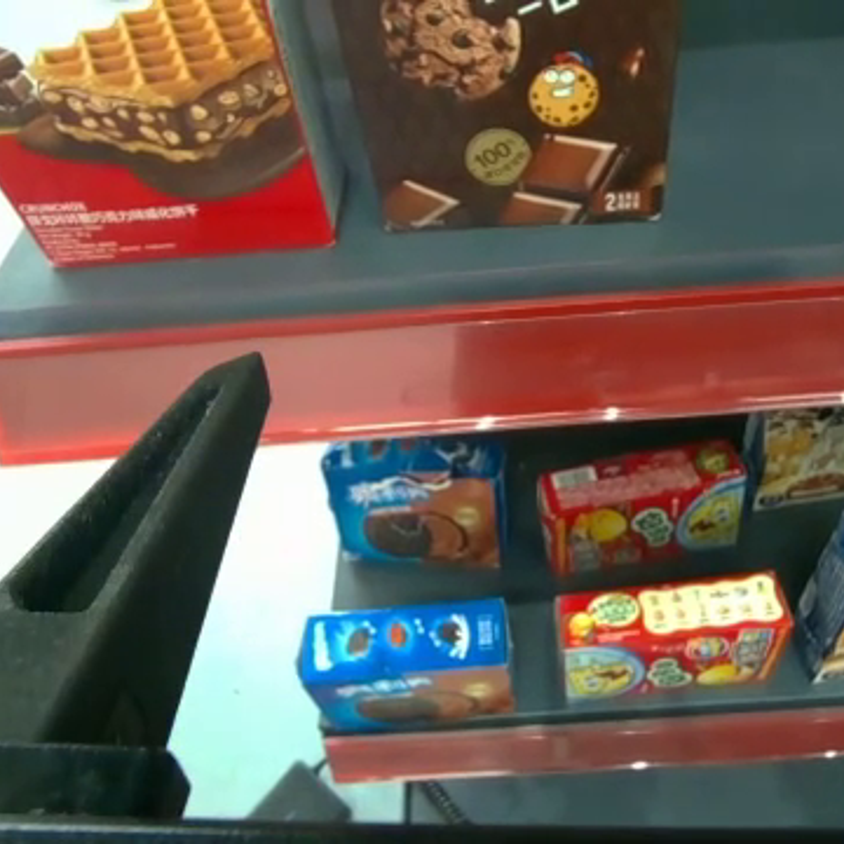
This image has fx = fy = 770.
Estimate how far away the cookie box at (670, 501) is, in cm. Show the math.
Actual size ≈ 14.4 cm
Endpoints: (542, 527), (744, 487)
Apparent size = √((744 − 542)² + (527 − 487)²) = 206 px
Depth = focal length × actual size / apparent size = 770 × 14.4 / 206 = 53.8 cm
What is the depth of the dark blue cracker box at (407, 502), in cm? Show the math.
Actual size ≈ 12.3 cm
Endpoints: (331, 502), (502, 502)
Apparent size = 502 − 331 = 171 px
Depth = focal length × actual size / apparent size = 770 × 12.3 / 171 = 55.4 cm
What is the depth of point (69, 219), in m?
0.226
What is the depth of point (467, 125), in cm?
21.1
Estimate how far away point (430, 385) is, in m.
0.230
